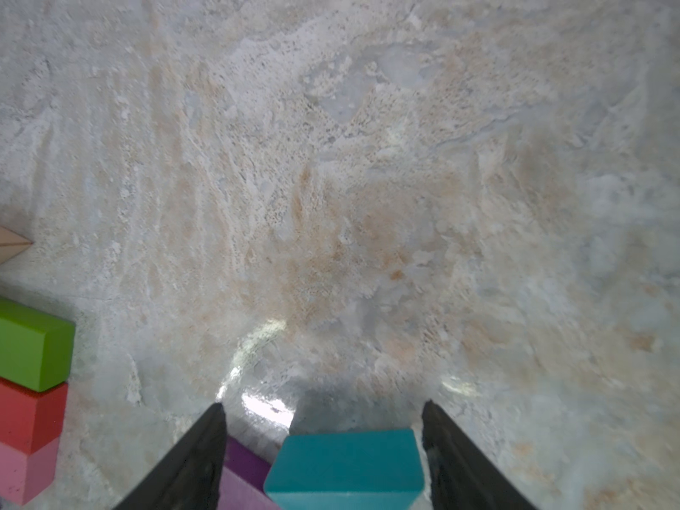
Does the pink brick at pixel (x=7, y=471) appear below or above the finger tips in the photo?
Below
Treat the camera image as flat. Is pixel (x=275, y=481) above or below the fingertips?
Below
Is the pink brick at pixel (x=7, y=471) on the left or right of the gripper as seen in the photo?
Left
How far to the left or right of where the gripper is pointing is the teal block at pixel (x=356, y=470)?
0.010 m to the right
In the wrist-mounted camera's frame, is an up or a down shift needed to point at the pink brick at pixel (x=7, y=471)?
Down
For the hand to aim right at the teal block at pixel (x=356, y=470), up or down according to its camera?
Down
